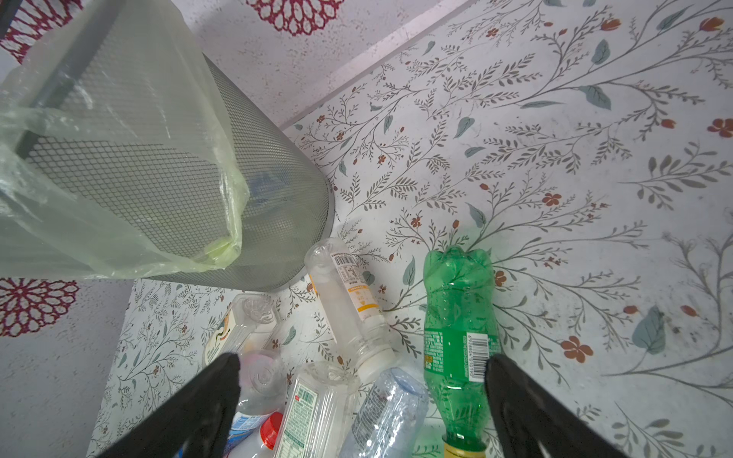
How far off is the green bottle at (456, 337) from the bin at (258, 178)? 23.4 cm
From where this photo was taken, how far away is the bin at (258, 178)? 26.9 cm
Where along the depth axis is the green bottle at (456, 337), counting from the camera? 20.0 cm
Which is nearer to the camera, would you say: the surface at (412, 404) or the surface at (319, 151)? The surface at (412, 404)
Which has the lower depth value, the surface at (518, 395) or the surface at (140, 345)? The surface at (518, 395)
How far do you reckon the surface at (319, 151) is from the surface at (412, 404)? 37.8 cm
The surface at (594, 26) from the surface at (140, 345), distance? 89.6 cm
